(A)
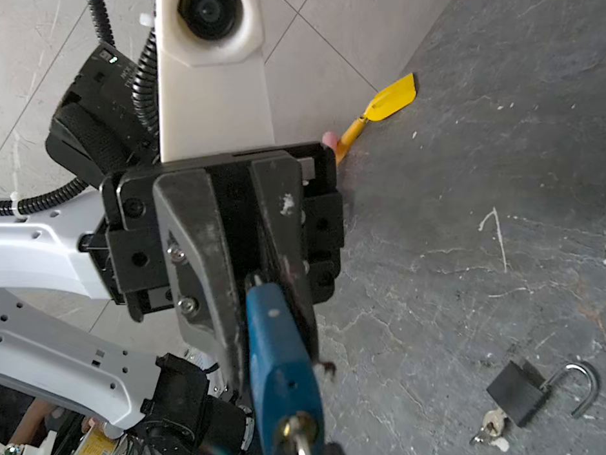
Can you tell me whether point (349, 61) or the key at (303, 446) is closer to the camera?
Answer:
the key at (303, 446)
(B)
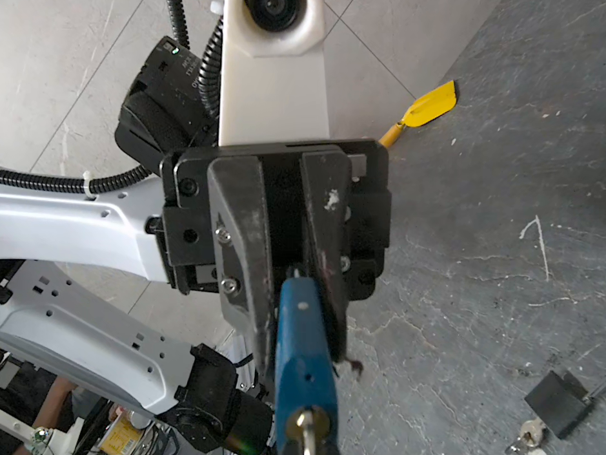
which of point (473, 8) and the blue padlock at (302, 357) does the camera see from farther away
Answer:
point (473, 8)
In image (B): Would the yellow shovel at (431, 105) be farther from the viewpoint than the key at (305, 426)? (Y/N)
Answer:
Y
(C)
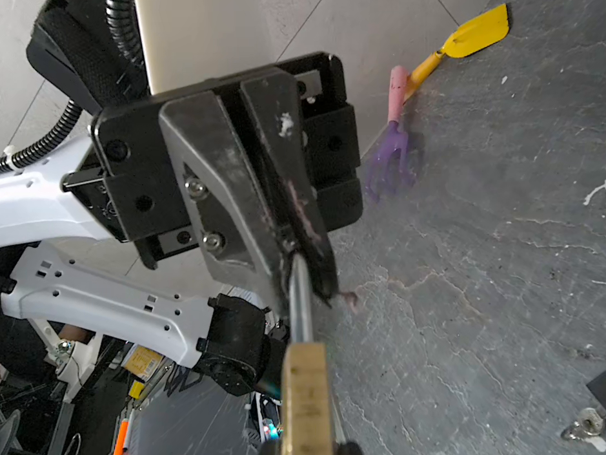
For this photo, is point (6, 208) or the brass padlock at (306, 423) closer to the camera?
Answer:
the brass padlock at (306, 423)
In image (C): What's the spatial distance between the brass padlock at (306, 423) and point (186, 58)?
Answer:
4.9 in
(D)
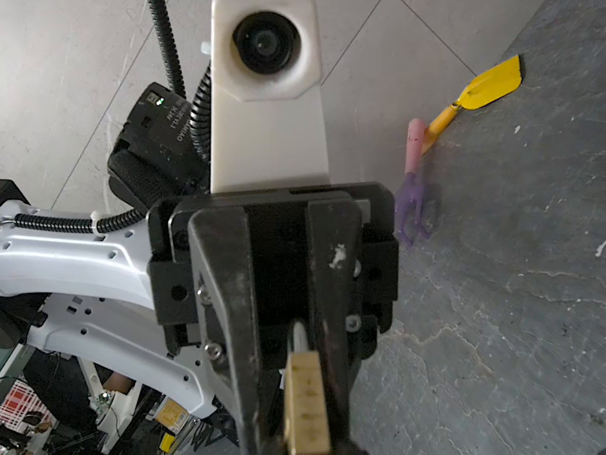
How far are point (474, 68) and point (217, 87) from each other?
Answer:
26.7 in
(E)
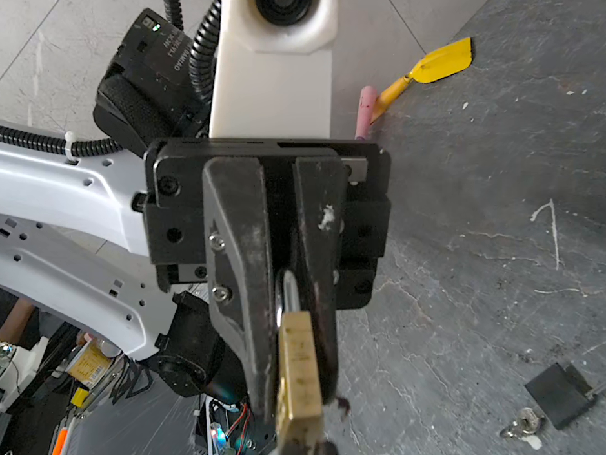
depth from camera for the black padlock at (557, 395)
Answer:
11.6 in
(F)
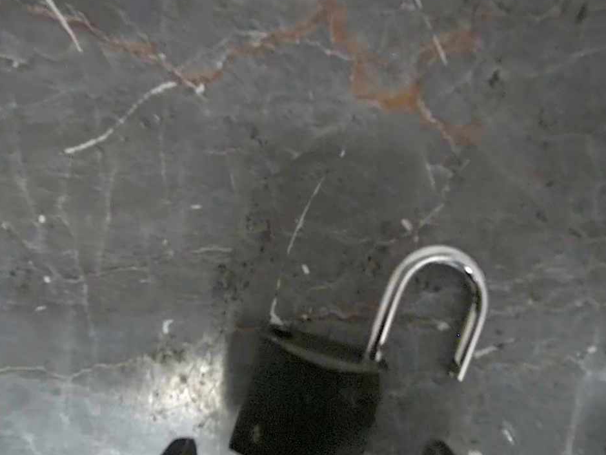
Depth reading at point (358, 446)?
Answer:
4.1 in
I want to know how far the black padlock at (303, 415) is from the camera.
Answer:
3.9 in
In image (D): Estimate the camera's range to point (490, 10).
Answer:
26.8 in
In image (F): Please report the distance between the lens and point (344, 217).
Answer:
4.2 in
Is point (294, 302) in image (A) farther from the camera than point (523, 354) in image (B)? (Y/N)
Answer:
N
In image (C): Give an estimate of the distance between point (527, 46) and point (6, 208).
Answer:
22.0 in
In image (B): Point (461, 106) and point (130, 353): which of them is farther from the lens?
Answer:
point (461, 106)
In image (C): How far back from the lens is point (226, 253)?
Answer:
6.1 in
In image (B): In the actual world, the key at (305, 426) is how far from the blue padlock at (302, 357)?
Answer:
0.5 in
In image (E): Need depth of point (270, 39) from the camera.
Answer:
5.2 in
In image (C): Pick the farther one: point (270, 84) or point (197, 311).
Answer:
point (197, 311)
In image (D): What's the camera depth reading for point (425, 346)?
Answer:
18.3 in
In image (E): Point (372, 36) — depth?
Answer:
28.1 in
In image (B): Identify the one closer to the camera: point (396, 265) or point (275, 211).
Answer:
point (275, 211)
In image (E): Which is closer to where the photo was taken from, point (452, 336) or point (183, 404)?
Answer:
point (452, 336)
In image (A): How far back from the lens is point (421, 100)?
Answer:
24.1 in
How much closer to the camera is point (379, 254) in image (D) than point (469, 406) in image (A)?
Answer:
6.4 in
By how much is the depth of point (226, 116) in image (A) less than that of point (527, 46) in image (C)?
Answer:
13.2 in
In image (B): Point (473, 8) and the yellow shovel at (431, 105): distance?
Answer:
9.9 in
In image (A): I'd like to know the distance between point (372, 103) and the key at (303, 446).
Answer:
25.1 in
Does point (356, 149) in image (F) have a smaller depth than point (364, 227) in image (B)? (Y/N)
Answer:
Y
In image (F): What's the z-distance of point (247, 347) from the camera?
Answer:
4.4 in
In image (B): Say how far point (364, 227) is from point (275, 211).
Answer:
1.8 in
